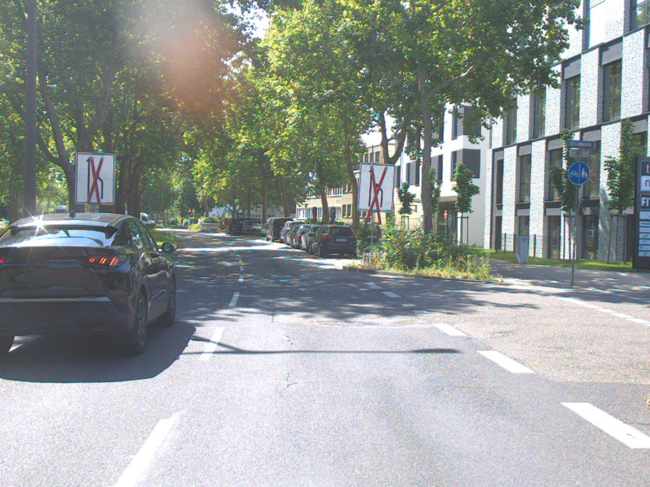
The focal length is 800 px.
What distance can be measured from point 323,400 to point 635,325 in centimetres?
804

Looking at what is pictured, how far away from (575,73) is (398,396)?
3830cm

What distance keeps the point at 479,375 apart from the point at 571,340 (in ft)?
10.6

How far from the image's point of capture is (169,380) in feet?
26.5

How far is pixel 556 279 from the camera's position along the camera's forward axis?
23.1 metres

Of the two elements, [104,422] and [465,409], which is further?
[465,409]

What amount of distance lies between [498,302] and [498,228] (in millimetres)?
37494

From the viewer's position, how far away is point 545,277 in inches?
941

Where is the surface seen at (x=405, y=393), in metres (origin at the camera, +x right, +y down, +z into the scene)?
(0.74, 1.31, 7.39)

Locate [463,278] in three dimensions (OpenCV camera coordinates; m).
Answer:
(3.93, 0.95, 22.71)

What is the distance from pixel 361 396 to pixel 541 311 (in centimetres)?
842

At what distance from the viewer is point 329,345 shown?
1034cm

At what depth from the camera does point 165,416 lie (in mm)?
6629

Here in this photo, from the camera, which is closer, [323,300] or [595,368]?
[595,368]

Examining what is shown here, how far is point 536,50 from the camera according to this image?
84.5ft

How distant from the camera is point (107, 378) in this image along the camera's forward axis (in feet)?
26.8

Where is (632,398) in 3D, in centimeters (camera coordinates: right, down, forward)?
(281, 135, 732)

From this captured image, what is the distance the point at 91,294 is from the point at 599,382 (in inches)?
208

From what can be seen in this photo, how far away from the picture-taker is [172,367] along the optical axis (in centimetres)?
866

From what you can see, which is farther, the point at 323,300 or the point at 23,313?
the point at 323,300

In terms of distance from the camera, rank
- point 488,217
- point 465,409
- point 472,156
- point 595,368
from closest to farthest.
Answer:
point 465,409 < point 595,368 < point 488,217 < point 472,156

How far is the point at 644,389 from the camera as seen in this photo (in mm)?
7811

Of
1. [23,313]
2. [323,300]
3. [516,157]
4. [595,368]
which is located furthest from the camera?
[516,157]
